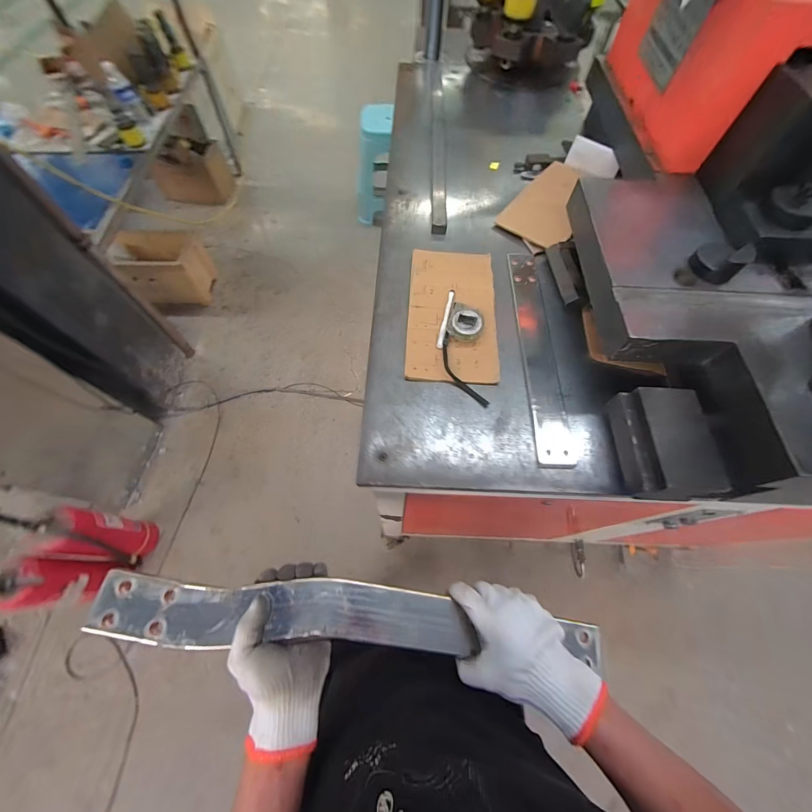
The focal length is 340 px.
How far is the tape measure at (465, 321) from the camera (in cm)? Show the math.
Edge pixels: (462, 303), (462, 341)
Real size parallel to the image plane ≈ 7.1 cm
Size in pixels = 341 − 303 = 38 px
Distance from the camera = focal length × real size ÷ size in pixels = 340 × 7.1 ÷ 38 = 63.5 cm
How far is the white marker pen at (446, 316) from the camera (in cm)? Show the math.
Edge pixels: (453, 290), (439, 349)
Real size parallel to the image plane ≈ 11.6 cm
Size in pixels = √((453 − 439)² + (349 − 290)²) = 61 px
Distance from the camera = focal length × real size ÷ size in pixels = 340 × 11.6 ÷ 61 = 64.7 cm
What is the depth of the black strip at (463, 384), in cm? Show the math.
Edge pixels: (445, 334), (487, 407)
Real size parallel to the image plane ≈ 15.0 cm
Size in pixels = √((487 − 445)² + (407 − 334)²) = 84 px
Distance from the camera = focal length × real size ÷ size in pixels = 340 × 15.0 ÷ 84 = 60.7 cm
